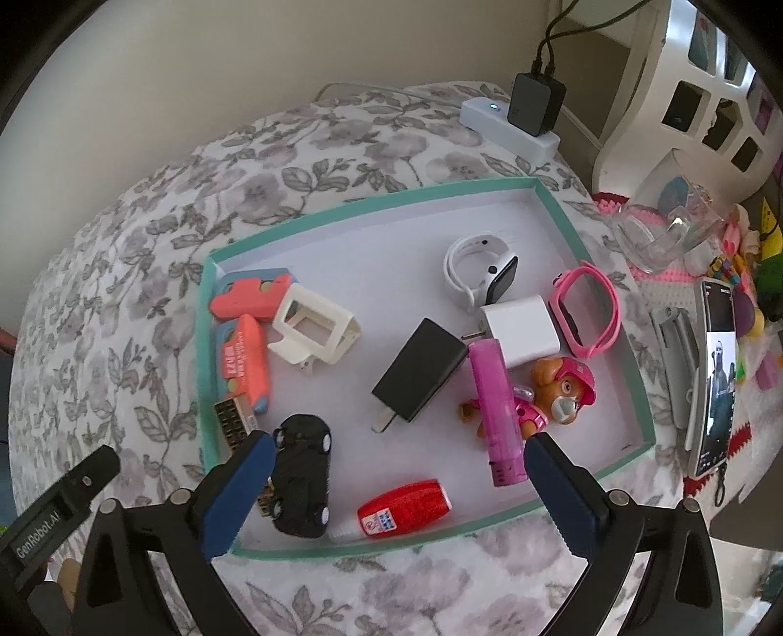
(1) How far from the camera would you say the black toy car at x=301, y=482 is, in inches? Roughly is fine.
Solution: About 6 inches from the camera.
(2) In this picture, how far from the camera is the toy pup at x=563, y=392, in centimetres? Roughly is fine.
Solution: About 15 centimetres from the camera.
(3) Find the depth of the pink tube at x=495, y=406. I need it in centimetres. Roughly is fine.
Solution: Close to 15 centimetres.
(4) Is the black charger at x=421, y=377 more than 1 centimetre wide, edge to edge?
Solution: Yes.
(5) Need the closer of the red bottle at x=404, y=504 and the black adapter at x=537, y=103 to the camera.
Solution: The red bottle is closer.
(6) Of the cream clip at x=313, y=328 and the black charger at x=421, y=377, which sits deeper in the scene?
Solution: Farther: the cream clip
